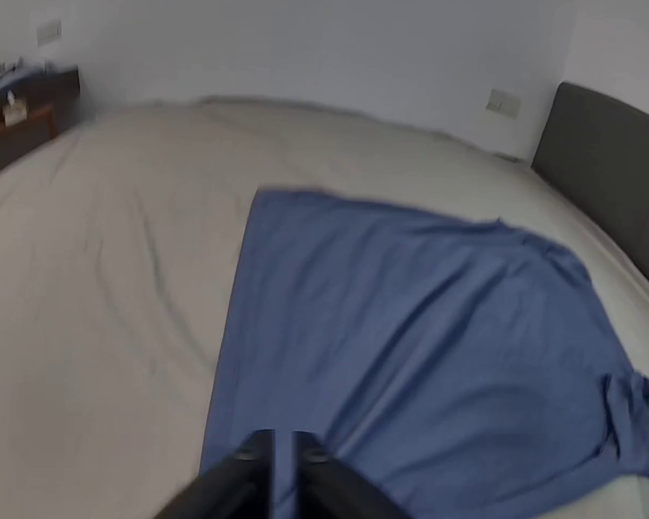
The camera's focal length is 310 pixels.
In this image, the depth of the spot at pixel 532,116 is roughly 1197 mm.
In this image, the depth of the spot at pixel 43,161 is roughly 569 mm.
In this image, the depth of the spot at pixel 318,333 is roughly 287 mm.
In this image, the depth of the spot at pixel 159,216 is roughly 410 mm.
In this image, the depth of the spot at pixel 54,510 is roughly 106 mm.
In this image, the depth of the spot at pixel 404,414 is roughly 235 mm.
